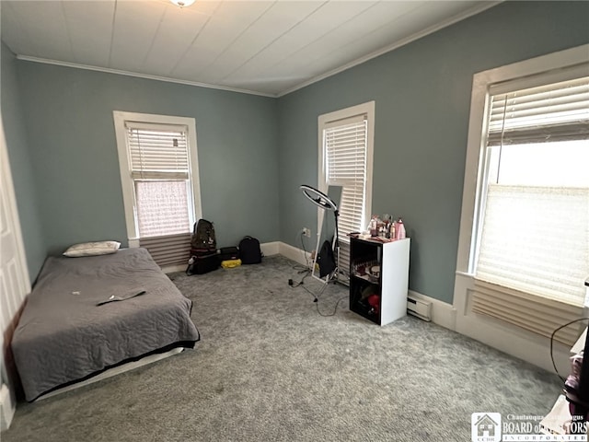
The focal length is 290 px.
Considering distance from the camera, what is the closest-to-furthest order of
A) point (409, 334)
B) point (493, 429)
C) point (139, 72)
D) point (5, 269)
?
point (493, 429)
point (5, 269)
point (409, 334)
point (139, 72)

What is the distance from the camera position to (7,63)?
2545 millimetres

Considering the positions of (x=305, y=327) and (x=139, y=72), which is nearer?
(x=305, y=327)

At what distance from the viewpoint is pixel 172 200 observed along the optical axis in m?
3.86

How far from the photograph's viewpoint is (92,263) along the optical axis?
2855mm

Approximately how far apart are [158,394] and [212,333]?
0.70 metres

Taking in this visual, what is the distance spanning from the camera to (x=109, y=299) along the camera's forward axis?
6.84ft

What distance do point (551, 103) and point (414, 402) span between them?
2.02 m

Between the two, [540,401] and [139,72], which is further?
[139,72]

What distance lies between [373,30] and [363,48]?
354 millimetres

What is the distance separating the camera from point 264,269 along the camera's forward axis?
4.04m

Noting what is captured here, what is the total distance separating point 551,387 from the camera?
176 centimetres

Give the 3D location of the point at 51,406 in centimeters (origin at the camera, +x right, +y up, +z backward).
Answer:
(-141, -108, -166)

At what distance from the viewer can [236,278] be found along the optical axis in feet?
12.1

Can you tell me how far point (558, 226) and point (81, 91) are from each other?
4.49 metres

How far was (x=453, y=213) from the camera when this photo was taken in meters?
2.34

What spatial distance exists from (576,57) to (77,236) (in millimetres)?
4594

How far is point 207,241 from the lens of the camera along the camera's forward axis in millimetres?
3932

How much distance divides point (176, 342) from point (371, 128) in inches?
103

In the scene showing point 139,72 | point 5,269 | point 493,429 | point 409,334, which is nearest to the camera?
point 493,429

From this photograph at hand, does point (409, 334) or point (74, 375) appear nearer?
point (74, 375)

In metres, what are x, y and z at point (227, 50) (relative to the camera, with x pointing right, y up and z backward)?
(-0.63, 1.62, -2.72)

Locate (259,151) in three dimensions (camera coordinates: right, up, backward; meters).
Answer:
(-0.53, 1.07, -4.40)
